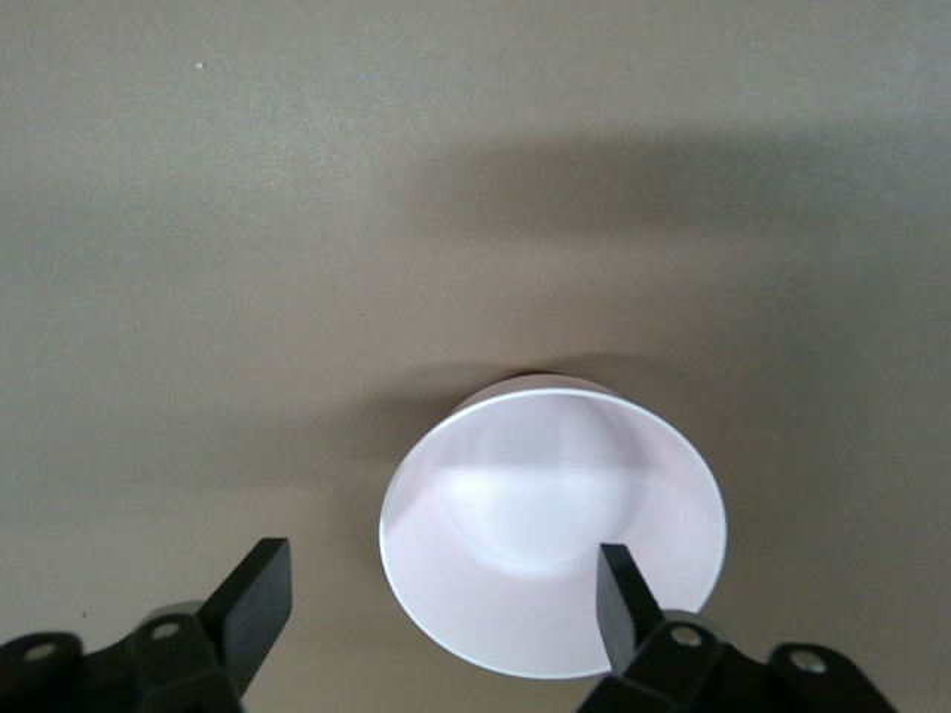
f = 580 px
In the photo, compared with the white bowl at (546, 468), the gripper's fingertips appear lower.
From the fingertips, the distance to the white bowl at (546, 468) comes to 7.5 cm.
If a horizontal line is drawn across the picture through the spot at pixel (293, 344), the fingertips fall below it.
